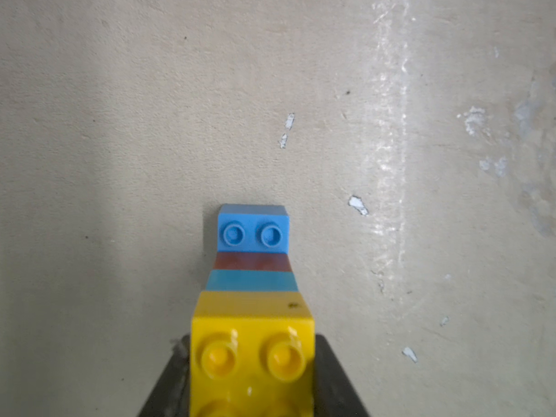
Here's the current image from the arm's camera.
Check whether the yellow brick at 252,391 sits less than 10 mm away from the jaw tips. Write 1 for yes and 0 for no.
0
